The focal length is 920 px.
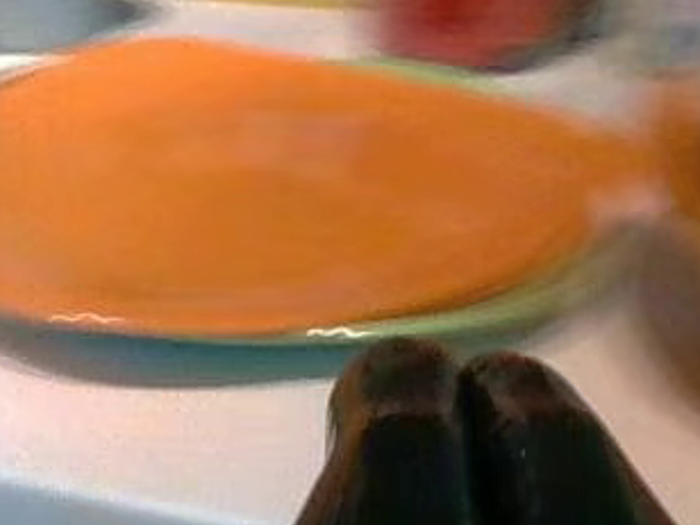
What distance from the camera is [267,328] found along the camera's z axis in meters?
0.21

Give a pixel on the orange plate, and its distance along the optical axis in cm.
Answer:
(244,187), 31.1 cm

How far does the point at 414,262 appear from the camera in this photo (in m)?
0.25

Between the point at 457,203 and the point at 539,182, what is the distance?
28 mm

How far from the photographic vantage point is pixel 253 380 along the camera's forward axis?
223 millimetres

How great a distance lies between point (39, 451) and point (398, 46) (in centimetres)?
32.5

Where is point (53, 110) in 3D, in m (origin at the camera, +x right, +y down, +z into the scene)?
(-0.108, -0.055, 0.340)

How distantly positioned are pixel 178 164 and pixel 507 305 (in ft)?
0.48

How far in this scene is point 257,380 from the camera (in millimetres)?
223

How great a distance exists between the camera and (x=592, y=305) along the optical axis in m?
0.26

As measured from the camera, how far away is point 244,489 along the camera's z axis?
0.19 m

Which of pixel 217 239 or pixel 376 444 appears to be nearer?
pixel 376 444

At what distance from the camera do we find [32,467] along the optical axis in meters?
0.20

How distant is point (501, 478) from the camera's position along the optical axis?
74mm

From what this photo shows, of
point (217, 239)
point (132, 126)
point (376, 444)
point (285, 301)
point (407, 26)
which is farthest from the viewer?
point (407, 26)

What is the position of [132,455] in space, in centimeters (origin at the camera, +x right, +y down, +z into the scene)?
(-4.7, 4.2, 20.0)

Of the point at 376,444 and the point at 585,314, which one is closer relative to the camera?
the point at 376,444

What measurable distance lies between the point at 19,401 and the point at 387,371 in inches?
5.96
